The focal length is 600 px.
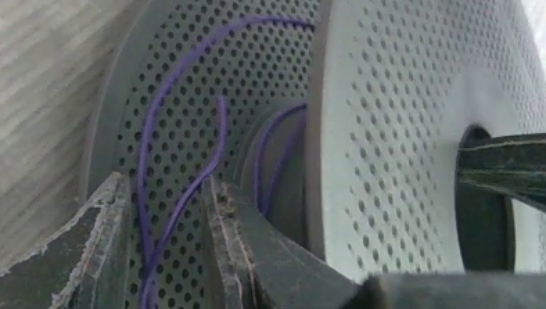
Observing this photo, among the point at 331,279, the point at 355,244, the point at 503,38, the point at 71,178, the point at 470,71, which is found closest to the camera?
the point at 331,279

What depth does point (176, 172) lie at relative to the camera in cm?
17.3

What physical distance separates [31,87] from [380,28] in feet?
0.29

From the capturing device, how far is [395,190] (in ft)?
0.48

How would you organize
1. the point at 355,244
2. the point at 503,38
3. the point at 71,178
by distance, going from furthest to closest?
the point at 503,38
the point at 71,178
the point at 355,244

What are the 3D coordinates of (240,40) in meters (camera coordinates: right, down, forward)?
(-0.011, -0.038, 0.198)

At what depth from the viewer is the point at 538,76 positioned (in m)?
0.24

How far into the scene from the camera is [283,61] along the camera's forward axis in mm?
215

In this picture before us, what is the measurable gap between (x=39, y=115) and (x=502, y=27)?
0.16m

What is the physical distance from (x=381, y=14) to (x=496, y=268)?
9.4 centimetres

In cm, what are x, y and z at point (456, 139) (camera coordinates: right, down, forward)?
(5.1, -0.5, 17.8)

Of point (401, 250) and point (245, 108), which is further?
point (245, 108)

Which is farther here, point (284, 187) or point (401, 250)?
point (284, 187)

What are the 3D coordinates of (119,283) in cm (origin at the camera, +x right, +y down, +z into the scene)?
(-2.9, 2.5, 11.3)

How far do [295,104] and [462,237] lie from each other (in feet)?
0.23

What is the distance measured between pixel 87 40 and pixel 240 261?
9.4cm

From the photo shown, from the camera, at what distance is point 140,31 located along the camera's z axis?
6.53 inches

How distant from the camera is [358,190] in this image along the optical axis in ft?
0.44

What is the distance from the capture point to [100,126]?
0.503 ft

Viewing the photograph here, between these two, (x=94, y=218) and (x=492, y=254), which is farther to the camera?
(x=492, y=254)

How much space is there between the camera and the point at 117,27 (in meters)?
0.17

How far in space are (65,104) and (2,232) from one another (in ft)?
0.12

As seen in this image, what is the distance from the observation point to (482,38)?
0.651 ft
